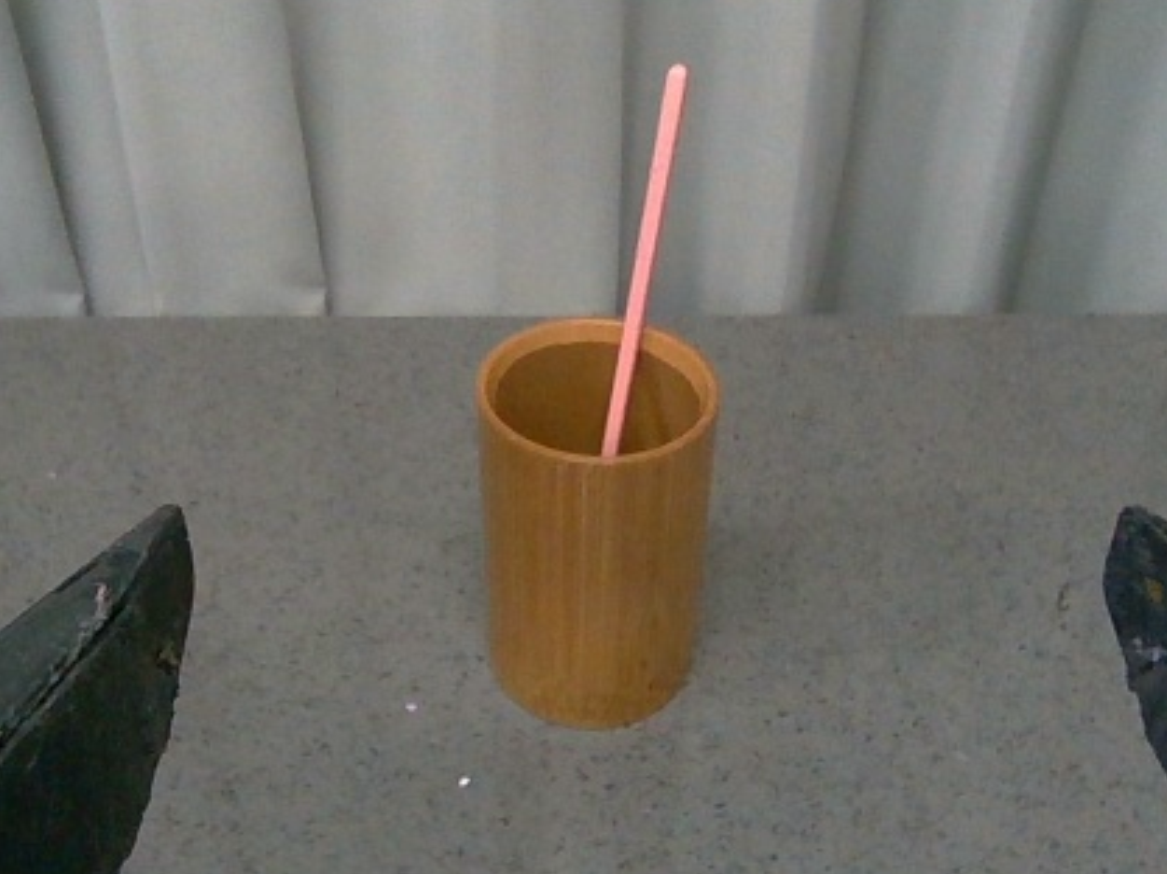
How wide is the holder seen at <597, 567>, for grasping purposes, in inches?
Maybe 3.0in.

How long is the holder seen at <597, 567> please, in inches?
It measures roughly 5.9in.

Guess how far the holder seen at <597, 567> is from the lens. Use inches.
Depth: 14.5in.

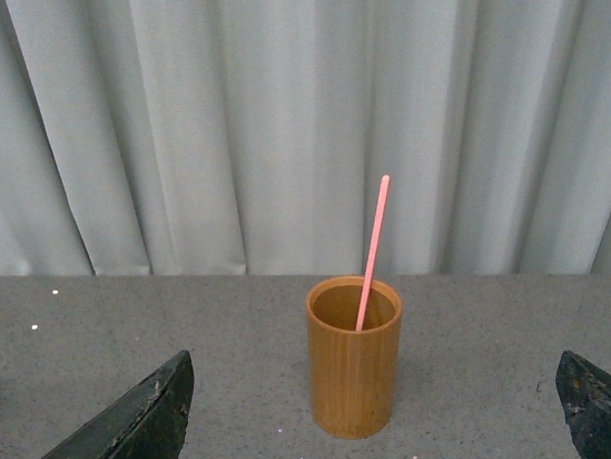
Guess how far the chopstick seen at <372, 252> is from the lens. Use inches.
Depth: 15.7in.

